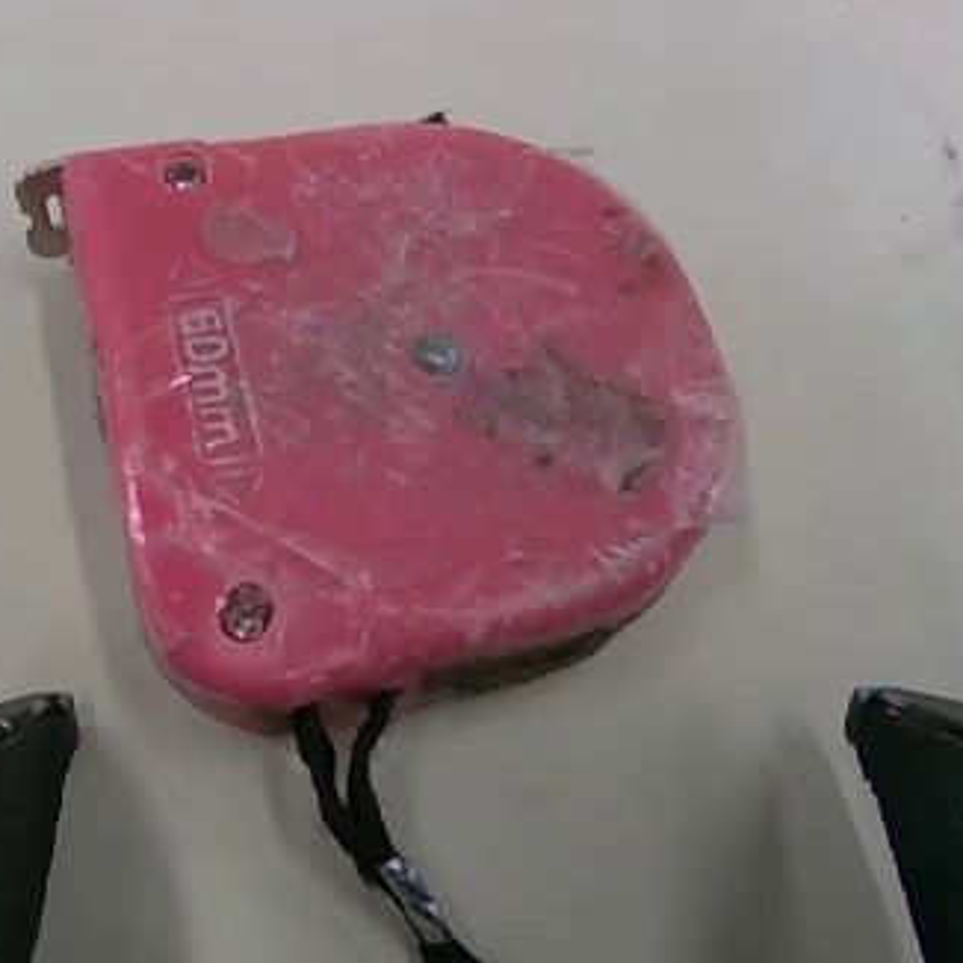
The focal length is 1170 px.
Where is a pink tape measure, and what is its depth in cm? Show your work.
Location: (415, 412)
Endpoints: (112, 466), (694, 298)
Size in pixels = sqrt((694 - 112)^2 + (466 - 298)^2) = 606 px
Actual size: about 5.6 cm
Distance from the camera = focal length * actual size / size in pixels = 1170 * 5.6 / 606 = 10.8 cm
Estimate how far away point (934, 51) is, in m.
0.15
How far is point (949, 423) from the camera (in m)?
0.12
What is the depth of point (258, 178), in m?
0.11
